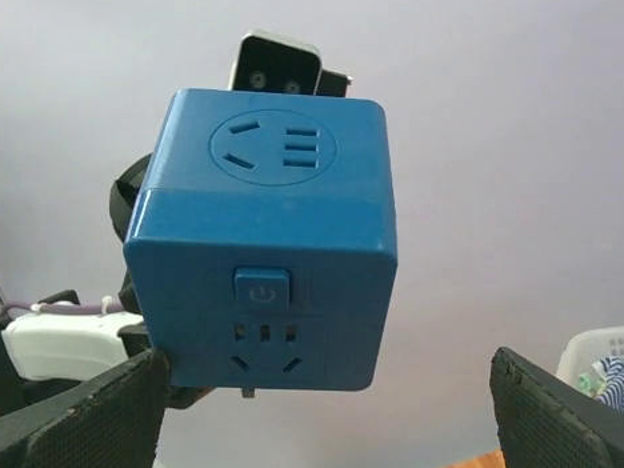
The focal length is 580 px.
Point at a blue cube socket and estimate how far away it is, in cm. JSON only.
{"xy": [259, 243], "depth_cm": 12.2}
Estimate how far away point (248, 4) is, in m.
0.693
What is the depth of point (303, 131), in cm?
14.6
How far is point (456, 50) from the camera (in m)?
0.723
